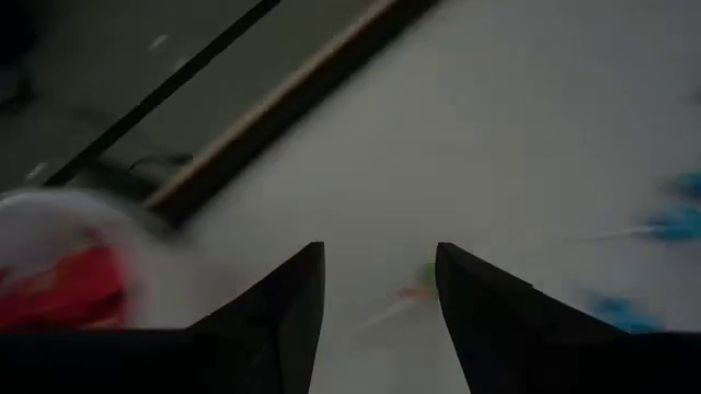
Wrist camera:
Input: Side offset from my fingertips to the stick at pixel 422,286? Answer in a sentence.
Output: Measured left/right from the fingertips, the stick at pixel 422,286 sits 3.8 centimeters right.
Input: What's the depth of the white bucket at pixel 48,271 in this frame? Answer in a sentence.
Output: The camera is separated from the white bucket at pixel 48,271 by 19.2 centimeters.
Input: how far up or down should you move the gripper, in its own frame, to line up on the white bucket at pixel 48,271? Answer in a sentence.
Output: For the arm to point straight at the white bucket at pixel 48,271, its up/down shift in the gripper's own frame is 4.7 centimeters down.
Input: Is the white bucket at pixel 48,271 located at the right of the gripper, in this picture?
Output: No.
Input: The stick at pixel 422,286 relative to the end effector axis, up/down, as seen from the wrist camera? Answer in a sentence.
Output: To bring the jaws onto the stick at pixel 422,286 vertically in the wrist view, the gripper should travel 8.6 centimeters down.
